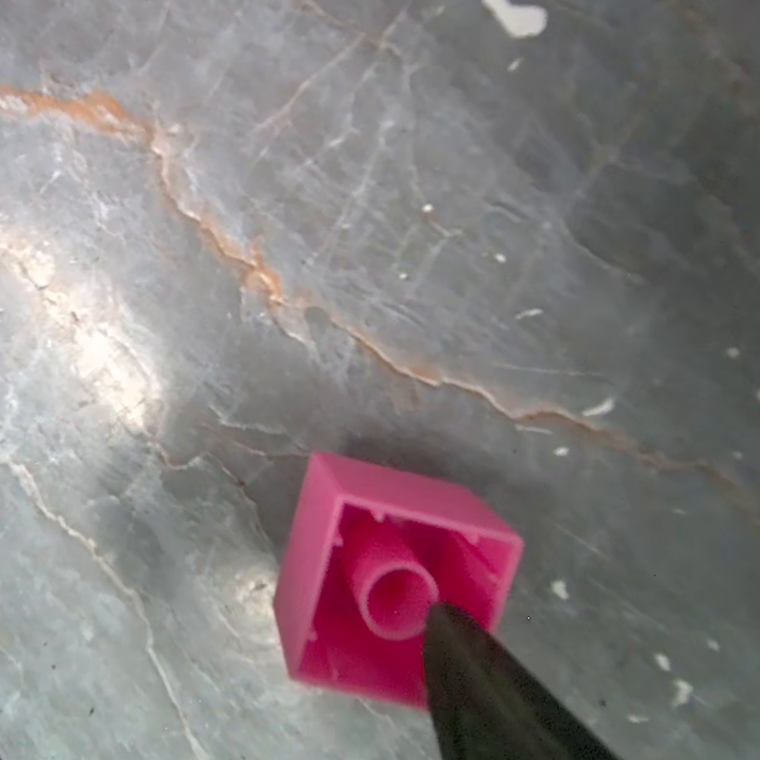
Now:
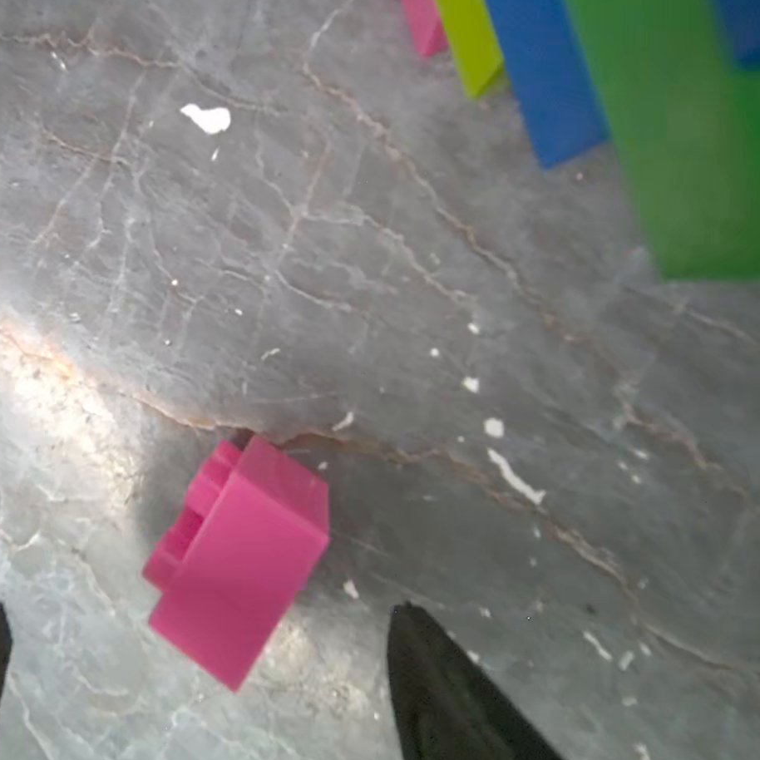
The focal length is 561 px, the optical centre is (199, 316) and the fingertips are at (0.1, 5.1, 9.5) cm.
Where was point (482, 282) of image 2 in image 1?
out of view
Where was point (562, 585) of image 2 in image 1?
out of view
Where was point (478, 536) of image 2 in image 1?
[728, 564]
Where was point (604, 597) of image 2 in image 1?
out of view
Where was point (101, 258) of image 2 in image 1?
[342, 161]
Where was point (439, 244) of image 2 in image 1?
out of view
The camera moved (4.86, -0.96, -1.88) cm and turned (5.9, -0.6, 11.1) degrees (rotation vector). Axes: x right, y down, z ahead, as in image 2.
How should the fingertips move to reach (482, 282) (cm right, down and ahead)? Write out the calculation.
Same point in image 1: out of view, so can't triangulate
Depth by eye ~ 11.7 cm
Right of the camera = (x - centre x) * depth / focal length = (482 - 199) * 11.7 / 561 = 5.9 cm
Down from the camera = (y - centre y) * depth / focal length = (282 - 316) * 11.7 / 561 = -0.7 cm
From the fingertips = (right, down, depth) - fingertips = (5.9, -0.7, 11.7) - (0.1, 5.1, 9.5) = (5.8, -5.8, 2.2) cm
Between the fingers? no
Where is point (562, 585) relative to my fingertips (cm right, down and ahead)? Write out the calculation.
Same point in image 1: out of view, so can't triangulate
Depth by eye ~ 11.5 cm
Right of the camera ~ 7.5 cm
Down from the camera ~ 5.2 cm
From the fingertips = (right, down, depth) - fingertips = (7.5, 5.2, 11.5) - (0.1, 5.1, 9.5) = (7.4, 0.1, 2.0) cm
Between the fingers? no
